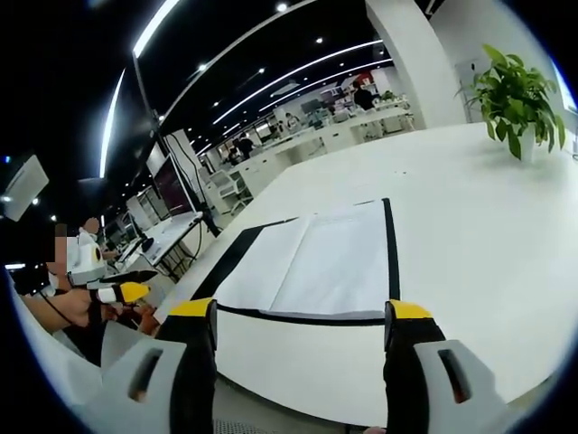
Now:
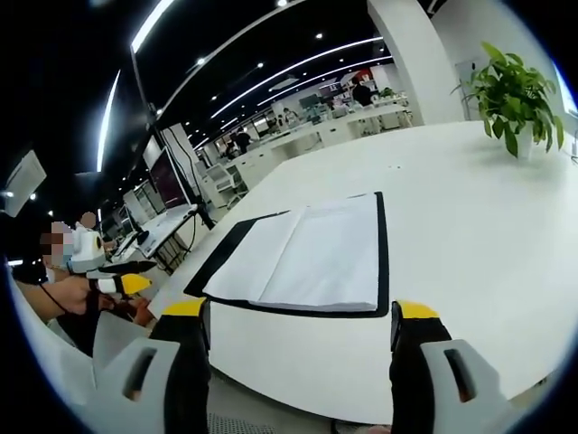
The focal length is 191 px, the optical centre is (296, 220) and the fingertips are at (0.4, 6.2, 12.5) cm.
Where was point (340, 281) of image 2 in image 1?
[351, 290]
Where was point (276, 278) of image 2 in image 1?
[287, 287]
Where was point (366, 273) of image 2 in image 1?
[376, 281]
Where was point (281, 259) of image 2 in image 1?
[291, 268]
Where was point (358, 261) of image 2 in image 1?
[369, 269]
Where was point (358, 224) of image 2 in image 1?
[366, 232]
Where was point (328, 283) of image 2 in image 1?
[340, 292]
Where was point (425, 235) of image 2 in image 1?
[433, 241]
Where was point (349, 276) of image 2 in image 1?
[360, 284]
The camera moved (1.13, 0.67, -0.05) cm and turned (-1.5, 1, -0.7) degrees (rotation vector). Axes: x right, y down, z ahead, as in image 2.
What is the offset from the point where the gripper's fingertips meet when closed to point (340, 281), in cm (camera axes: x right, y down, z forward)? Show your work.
Same point in image 1: (351, 290)
Lens distortion: small
With the camera's turn undone = (351, 290) rotated by (1.5, -1, 0.7) degrees = (346, 285)
Parallax in x = 346 - 340 = 6 px, too small to triangulate
Estimated depth: about 26.1 cm
Right of the camera: about 6.3 cm
Down from the camera: about 8.8 cm
From the fingertips = (right, down, depth) - fingertips = (6.3, 8.8, 26.1) - (0.4, 6.2, 12.5) = (5.9, 2.6, 13.6) cm
Between the fingers? no
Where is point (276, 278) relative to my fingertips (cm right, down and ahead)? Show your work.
Same point in image 1: (287, 287)
Lens distortion: small
With the camera's turn undone = (287, 287) rotated by (1.5, -1, 0.7) degrees = (283, 281)
Parallax in x = 283 - 276 = 7 px, too small to triangulate
Estimated depth: about 32.6 cm
Right of the camera: about -3.5 cm
Down from the camera: about 10.3 cm
From the fingertips = (right, down, depth) - fingertips = (-3.5, 10.3, 32.6) - (0.4, 6.2, 12.5) = (-3.9, 4.1, 20.1) cm
Between the fingers? no
